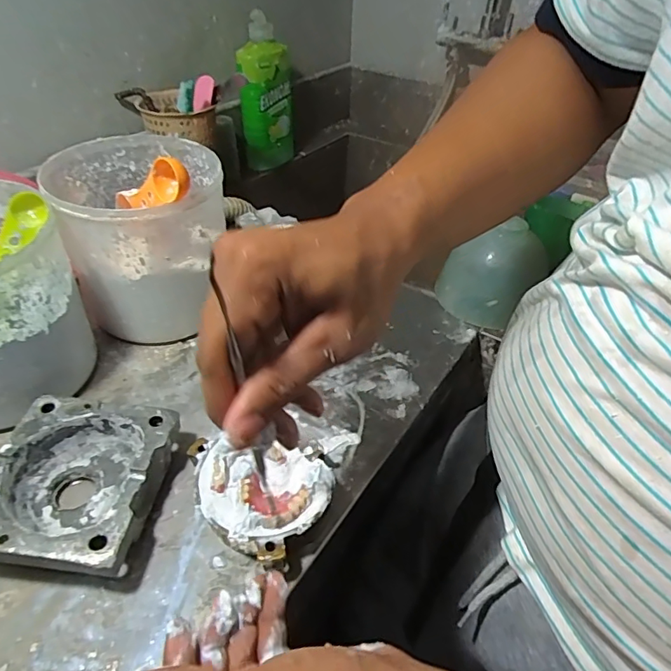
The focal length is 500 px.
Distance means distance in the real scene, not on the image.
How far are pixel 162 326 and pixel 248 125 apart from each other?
1.371 ft

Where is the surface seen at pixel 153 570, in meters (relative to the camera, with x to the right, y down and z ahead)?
(-0.125, 0.162, 0.342)

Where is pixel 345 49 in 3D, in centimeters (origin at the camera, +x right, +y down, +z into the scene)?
(2.3, -67.2, 116.6)

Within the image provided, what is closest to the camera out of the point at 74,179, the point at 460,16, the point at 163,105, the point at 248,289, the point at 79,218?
the point at 248,289

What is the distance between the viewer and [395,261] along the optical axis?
0.826 ft

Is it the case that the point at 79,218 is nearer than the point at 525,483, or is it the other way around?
the point at 525,483

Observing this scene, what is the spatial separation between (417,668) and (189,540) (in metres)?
0.186

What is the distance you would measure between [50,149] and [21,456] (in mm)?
401

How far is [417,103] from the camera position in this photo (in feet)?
3.101

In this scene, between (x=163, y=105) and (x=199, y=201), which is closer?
(x=199, y=201)

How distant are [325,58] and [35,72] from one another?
759 millimetres

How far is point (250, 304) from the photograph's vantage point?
212mm

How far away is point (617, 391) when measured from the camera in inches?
8.93

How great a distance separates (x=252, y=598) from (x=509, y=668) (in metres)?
0.192

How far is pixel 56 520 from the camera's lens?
356 millimetres

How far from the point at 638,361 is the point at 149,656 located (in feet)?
1.042

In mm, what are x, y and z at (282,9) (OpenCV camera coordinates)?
(-106, -652, 996)

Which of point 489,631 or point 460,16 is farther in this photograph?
point 460,16

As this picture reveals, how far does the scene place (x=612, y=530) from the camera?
0.227m

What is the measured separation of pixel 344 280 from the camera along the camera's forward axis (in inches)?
8.96

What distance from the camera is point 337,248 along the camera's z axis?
0.228m

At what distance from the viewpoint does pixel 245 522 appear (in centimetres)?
33.7

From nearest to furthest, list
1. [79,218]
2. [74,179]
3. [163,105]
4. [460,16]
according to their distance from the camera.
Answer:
[79,218] → [74,179] → [163,105] → [460,16]
